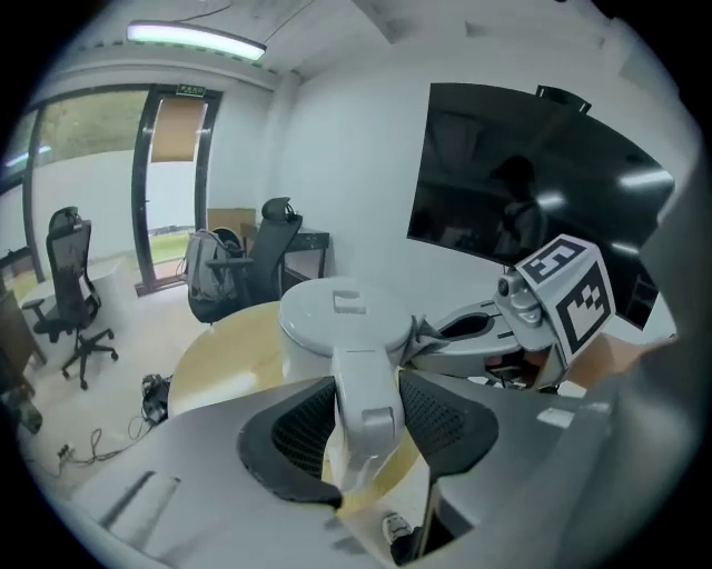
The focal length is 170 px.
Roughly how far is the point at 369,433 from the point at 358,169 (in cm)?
146.7

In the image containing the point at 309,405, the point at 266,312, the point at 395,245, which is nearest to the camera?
the point at 309,405

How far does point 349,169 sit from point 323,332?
57.31 inches

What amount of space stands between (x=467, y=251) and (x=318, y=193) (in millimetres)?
1397

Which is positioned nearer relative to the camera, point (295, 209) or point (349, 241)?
point (349, 241)

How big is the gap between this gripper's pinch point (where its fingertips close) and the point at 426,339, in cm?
6.5

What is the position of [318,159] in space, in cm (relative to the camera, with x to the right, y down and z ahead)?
(-38.5, -119.6, 134.3)

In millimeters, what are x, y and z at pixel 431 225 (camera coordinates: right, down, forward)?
(273, -232, 592)

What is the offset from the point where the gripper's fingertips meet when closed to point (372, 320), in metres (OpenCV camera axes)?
(0.002, -0.025, 0.024)

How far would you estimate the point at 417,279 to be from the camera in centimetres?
111.3

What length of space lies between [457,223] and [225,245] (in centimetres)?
113.8

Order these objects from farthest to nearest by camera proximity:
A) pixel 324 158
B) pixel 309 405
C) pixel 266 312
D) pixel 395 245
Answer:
pixel 324 158 → pixel 395 245 → pixel 266 312 → pixel 309 405

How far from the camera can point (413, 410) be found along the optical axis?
8.4 centimetres

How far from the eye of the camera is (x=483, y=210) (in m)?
0.480

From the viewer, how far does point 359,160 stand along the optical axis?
1128 mm

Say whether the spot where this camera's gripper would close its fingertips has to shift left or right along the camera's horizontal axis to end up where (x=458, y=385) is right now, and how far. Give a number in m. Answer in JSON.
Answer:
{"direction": "right", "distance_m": 0.044}

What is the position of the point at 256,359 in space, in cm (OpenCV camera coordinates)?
(-24.1, 17.4, 33.8)

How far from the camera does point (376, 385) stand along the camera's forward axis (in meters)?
0.095

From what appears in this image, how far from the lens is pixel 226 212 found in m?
1.605

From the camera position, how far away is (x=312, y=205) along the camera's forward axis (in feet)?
4.986

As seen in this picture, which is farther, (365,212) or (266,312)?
(365,212)

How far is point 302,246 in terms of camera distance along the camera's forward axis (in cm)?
128.3

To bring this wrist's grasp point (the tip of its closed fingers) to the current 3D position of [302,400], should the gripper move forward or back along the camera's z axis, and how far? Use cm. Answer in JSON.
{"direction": "back", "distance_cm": 4.1}

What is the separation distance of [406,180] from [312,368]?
1.206 m

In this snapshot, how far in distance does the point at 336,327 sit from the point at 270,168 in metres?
2.288

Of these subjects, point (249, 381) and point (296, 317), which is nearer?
point (296, 317)

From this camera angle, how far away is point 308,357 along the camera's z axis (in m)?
0.118
